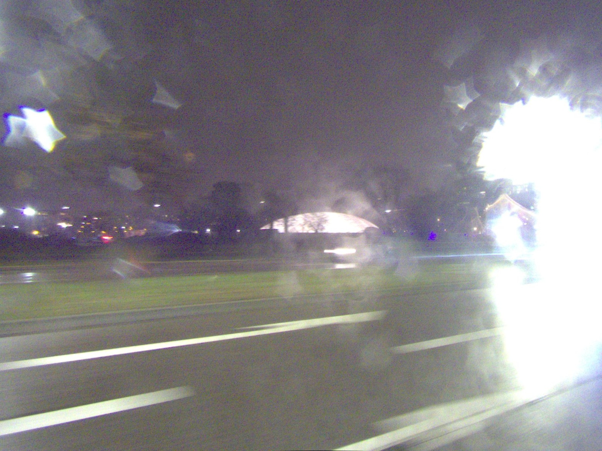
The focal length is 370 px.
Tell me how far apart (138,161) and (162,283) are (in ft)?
44.3

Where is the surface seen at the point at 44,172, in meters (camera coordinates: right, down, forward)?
(-12.80, -2.54, 19.49)

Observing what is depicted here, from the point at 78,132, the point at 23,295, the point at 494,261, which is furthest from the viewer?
the point at 78,132

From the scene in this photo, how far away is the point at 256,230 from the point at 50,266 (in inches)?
2133

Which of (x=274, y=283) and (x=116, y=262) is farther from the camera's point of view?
(x=116, y=262)

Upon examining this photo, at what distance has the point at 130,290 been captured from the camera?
7.60 meters

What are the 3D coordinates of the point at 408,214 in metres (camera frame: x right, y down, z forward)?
(8.41, -0.80, 28.42)

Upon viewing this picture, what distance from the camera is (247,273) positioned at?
10565mm

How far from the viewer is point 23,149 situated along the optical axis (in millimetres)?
18730

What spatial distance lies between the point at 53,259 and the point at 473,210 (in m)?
31.7

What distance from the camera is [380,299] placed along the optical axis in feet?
26.3

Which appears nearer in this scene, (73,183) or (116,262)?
(116,262)

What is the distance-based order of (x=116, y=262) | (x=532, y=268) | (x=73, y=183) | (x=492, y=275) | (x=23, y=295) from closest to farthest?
(x=23, y=295) < (x=492, y=275) < (x=532, y=268) < (x=116, y=262) < (x=73, y=183)

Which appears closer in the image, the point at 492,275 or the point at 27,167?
the point at 492,275

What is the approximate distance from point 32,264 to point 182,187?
7329 millimetres

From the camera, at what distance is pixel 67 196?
20.8m

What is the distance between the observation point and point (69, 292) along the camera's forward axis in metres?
7.27

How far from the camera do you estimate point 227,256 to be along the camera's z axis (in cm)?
2415

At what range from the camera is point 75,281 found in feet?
30.0

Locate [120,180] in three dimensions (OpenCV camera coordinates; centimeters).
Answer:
(-929, -223, 1979)

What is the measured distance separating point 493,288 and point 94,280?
10033mm

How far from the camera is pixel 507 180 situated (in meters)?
33.1

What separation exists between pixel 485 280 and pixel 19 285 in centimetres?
1117
